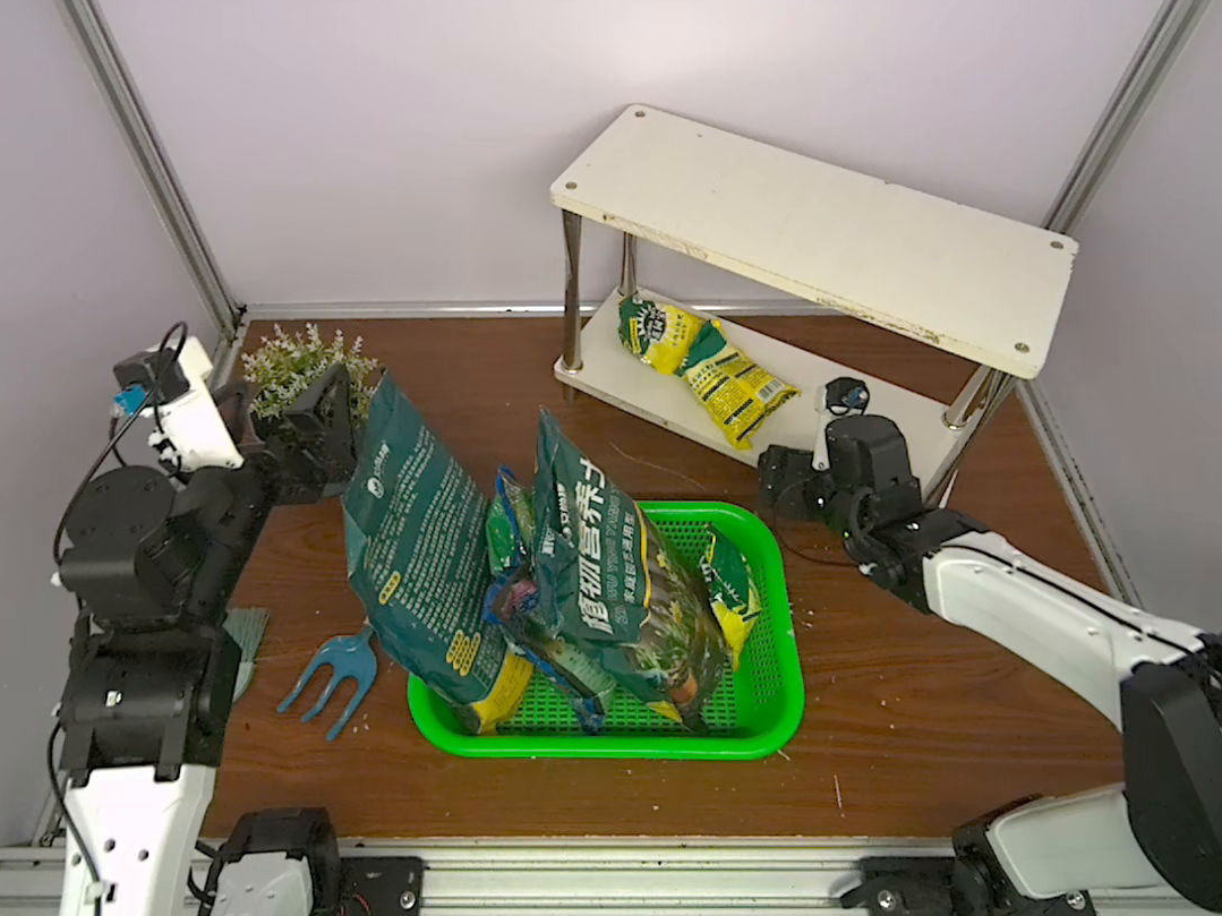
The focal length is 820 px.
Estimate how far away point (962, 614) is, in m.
0.598
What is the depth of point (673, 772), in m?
0.819
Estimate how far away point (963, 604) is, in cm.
59.6
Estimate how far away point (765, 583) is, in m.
0.863
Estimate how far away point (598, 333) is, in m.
1.123
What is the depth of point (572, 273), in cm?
94.9
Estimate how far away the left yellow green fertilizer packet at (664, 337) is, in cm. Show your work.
Edge pixels: (615, 322), (713, 352)
True span ≈ 13.0 cm
Span in pixels = sqrt((713 - 615)^2 + (352 - 322)^2) = 102 px
Distance from the camera = focal length * true span / span in pixels = 820 * 13.0 / 102 = 104.5 cm
